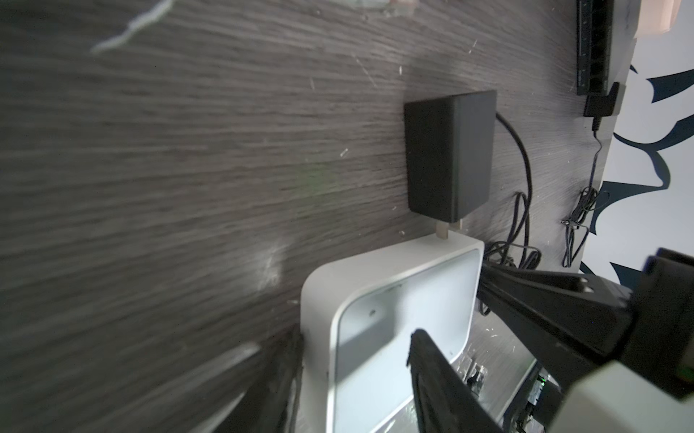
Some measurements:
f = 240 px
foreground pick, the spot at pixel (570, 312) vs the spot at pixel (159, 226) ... The spot at pixel (159, 226).
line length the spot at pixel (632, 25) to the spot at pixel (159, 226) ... 43.2 cm.
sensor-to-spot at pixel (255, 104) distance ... 7.1 cm.
